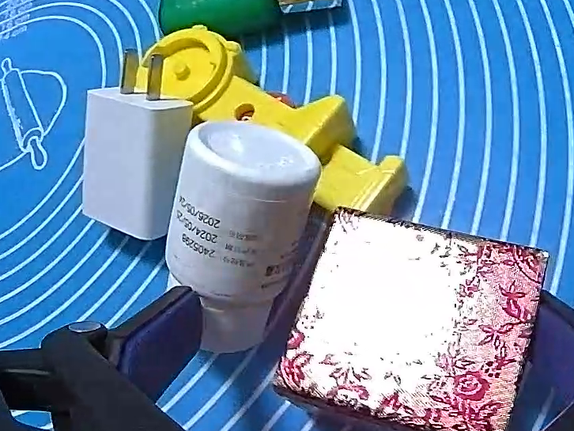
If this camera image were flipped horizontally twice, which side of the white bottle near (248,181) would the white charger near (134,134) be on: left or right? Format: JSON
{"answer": "left"}
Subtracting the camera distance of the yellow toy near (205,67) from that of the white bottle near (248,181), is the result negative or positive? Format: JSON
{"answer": "negative"}
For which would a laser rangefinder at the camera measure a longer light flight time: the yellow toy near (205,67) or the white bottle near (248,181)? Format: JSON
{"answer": "the yellow toy"}
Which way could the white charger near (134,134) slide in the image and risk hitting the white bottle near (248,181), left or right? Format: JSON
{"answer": "right"}
